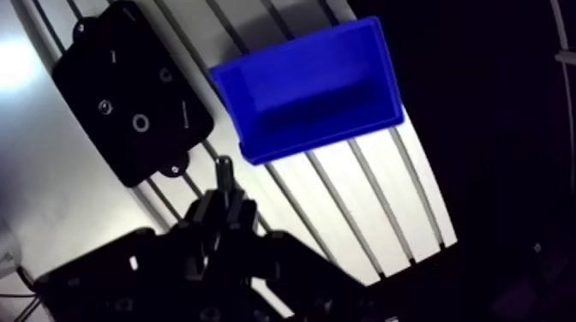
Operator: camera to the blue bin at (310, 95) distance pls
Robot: Roughly 14.1 in.
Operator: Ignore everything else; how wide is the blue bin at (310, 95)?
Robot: Roughly 4.0 in.
